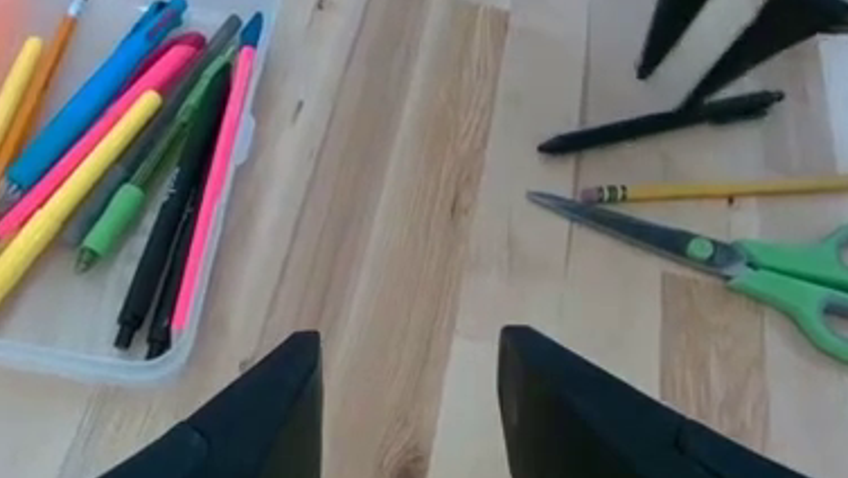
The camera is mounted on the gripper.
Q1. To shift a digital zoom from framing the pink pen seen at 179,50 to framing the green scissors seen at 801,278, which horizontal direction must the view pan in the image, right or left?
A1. Right.

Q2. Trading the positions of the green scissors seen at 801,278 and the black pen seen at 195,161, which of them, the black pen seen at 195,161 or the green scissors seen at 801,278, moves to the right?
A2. The black pen.

